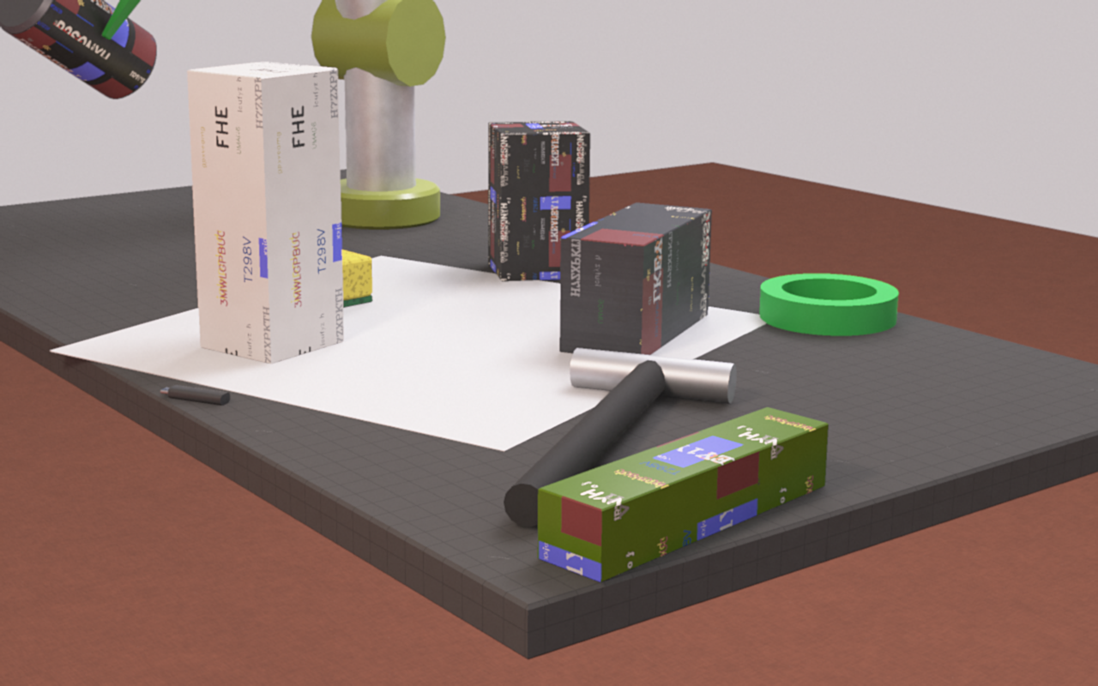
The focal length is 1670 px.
the box seen at (x=267, y=208) / the plug seen at (x=197, y=394) distance: 15 cm
pixel (x=82, y=486) / pixel (x=545, y=604) distance: 282 cm
pixel (x=255, y=301) / pixel (x=1089, y=418) distance: 58 cm
pixel (x=727, y=673) / pixel (x=1081, y=522) distance: 102 cm
camera-to-box seen at (x=267, y=208) distance: 117 cm
pixel (x=255, y=301) camera range: 120 cm
measured depth of pixel (x=336, y=430): 106 cm
